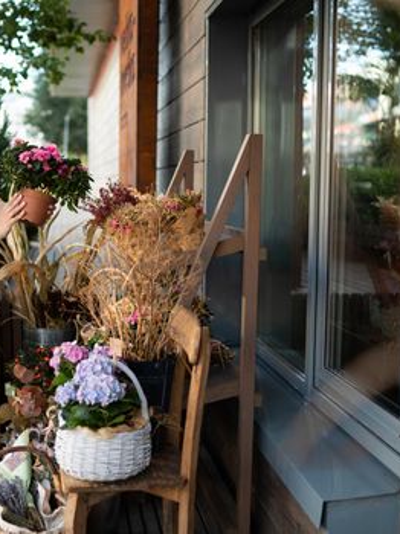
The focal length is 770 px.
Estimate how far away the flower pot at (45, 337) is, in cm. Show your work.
Endpoints: (22, 336), (74, 336)
Physical size ≈ 21.5 cm
Apparent size = 74 - 22 = 52 px
Distance from the camera = focal length × physical size / apparent size = 770 × 21.5 / 52 = 318.4 cm
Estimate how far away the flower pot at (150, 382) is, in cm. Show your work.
Endpoints: (156, 359), (156, 412)
Physical size ≈ 14.7 cm
Apparent size = 412 - 359 = 53 px
Distance from the camera = focal length × physical size / apparent size = 770 × 14.7 / 53 = 213.6 cm
